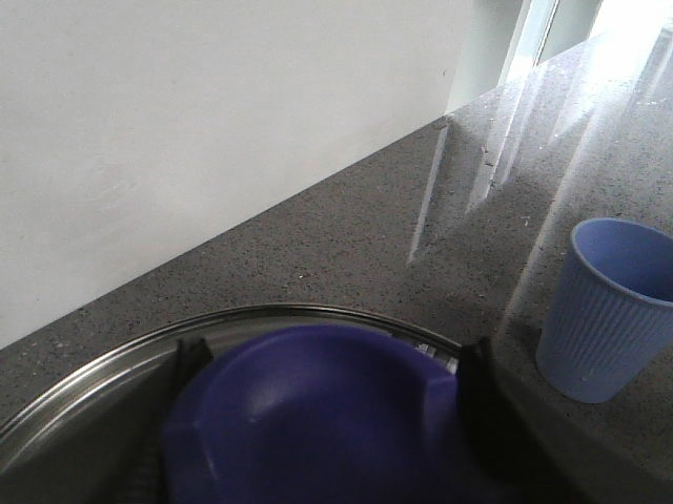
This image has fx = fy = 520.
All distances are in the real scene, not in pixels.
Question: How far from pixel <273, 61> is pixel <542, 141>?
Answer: roughly 0.428 m

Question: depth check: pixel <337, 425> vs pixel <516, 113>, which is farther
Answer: pixel <516, 113>

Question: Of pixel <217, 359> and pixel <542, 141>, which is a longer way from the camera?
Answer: pixel <542, 141>

